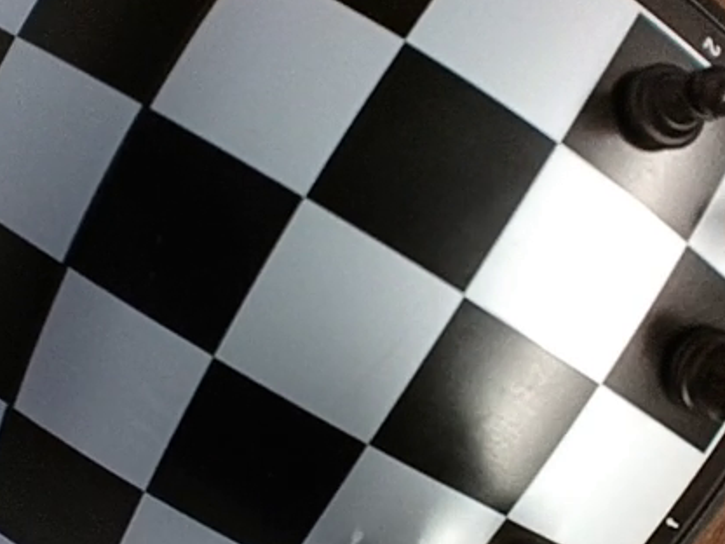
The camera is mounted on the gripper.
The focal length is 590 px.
Camera distance of pixel 642,243? Use inches.
3.9
Find the distance between pixel 396,53 and the camera. Use inches.
3.7
Camera-to-pixel 656,68 range? Use inches.
3.6
does pixel 452,398 exceed 5.5 in in distance from the camera
Reply YES or NO.
NO
what depth is pixel 375,56 at
Use inches.
3.7
quick q: pixel 525,328 under 5 in from the cam? Reply YES or NO.
YES
